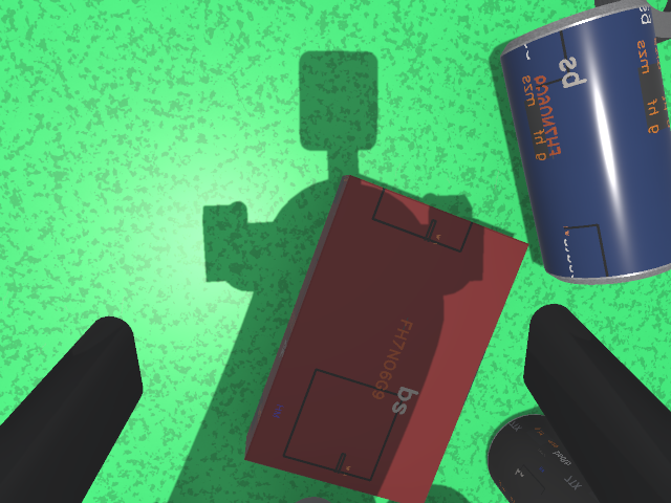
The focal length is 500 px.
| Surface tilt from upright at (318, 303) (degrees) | 90° |
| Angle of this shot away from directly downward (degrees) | 11° |
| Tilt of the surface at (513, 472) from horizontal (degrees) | 90° |
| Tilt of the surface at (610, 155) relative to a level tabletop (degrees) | 21° |
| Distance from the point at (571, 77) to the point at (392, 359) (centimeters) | 15.6 centimetres |
